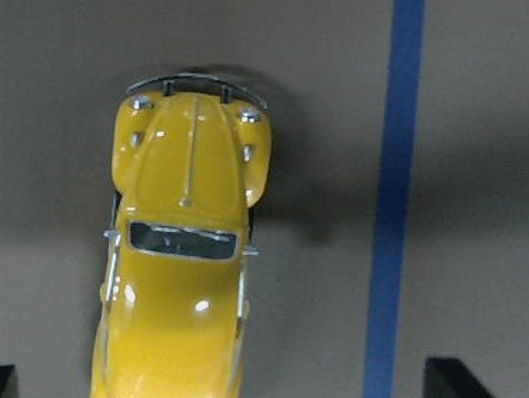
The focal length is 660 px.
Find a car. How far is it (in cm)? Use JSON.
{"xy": [193, 130], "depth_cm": 19.3}
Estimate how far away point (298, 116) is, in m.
0.216
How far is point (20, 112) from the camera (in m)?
0.220
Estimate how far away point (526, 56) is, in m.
0.211
